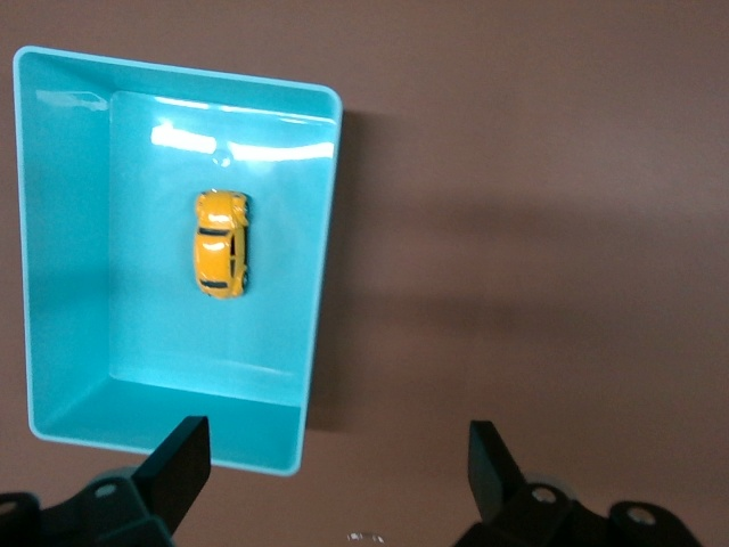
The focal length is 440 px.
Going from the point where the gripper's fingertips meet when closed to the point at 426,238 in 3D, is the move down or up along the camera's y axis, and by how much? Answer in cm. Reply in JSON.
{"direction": "up", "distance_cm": 10.1}

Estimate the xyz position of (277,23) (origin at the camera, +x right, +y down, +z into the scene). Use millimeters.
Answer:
(-82, -230, 395)

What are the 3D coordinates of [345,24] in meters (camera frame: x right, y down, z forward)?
(-0.020, -0.227, 0.393)

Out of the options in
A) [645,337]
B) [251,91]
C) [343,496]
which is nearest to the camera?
[251,91]

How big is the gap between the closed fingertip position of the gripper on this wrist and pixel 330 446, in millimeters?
351

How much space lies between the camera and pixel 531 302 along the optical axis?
1.459ft

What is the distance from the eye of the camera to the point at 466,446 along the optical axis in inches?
19.08

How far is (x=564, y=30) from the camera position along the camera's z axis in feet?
1.27

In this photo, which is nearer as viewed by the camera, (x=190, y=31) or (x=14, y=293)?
(x=190, y=31)

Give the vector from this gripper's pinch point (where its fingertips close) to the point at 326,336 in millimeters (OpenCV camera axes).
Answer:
(-33, -1, 298)

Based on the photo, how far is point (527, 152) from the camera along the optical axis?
1.352 feet

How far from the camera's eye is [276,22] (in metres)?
0.40

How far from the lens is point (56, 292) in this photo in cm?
38.4

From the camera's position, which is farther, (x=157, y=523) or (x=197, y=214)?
(x=197, y=214)

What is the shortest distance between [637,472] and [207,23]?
24.96 inches

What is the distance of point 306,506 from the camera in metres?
0.51

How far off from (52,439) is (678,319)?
604 millimetres

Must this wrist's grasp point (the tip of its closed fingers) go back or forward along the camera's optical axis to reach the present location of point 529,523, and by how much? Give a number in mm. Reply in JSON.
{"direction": "back", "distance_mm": 69}

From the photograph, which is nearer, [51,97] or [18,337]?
[51,97]

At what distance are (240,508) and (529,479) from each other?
33.3 cm

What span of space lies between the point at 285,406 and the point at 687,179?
46.0 centimetres

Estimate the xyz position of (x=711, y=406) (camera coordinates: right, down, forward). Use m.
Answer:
(0.363, 0.135, 0.463)

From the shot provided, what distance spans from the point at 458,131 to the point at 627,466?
0.41m

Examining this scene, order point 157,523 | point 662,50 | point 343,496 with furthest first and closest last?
1. point 343,496
2. point 662,50
3. point 157,523

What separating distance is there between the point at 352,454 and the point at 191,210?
31.2cm

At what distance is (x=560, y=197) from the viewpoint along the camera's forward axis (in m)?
0.42

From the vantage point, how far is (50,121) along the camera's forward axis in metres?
0.35
